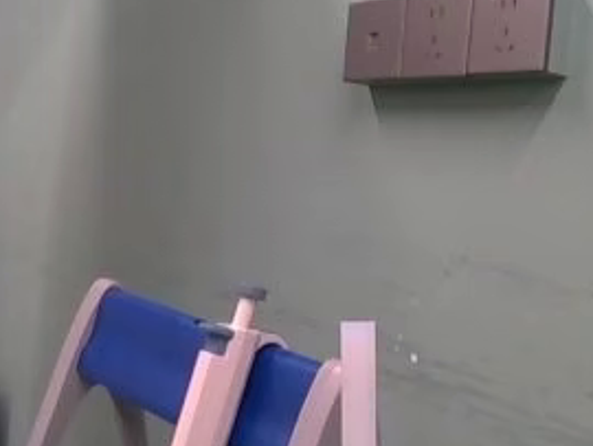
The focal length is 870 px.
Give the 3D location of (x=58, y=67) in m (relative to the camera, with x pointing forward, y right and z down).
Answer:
(1.583, -0.431, -0.282)

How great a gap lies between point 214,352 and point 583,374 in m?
0.404

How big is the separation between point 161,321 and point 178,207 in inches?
26.35

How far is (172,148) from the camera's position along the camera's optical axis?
1278mm

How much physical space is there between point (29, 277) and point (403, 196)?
954 mm

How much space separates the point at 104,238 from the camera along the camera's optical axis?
4.680 feet

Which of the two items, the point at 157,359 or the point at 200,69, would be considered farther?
the point at 200,69

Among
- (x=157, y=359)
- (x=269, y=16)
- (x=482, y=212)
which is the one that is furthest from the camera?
(x=269, y=16)

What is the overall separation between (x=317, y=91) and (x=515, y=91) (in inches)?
11.23

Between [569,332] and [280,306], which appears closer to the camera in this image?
[569,332]

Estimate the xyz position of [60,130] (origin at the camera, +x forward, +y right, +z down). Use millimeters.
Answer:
(1565, -424, -165)

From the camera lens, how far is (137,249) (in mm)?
1343

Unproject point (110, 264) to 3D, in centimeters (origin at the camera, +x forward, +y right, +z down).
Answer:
(140.3, -30.0, 6.8)

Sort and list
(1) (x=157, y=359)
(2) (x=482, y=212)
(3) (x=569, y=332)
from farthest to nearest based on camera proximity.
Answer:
(2) (x=482, y=212)
(3) (x=569, y=332)
(1) (x=157, y=359)

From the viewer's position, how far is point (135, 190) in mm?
1358

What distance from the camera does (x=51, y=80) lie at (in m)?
1.605

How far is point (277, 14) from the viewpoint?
1.106 m

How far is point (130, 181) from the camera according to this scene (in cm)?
137.1

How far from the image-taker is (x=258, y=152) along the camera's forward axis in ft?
3.685

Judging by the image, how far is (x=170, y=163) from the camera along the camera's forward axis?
1282 mm

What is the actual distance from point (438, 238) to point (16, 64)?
44.67 inches

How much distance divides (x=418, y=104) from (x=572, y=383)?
13.04 inches

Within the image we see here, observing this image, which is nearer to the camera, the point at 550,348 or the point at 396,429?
the point at 550,348
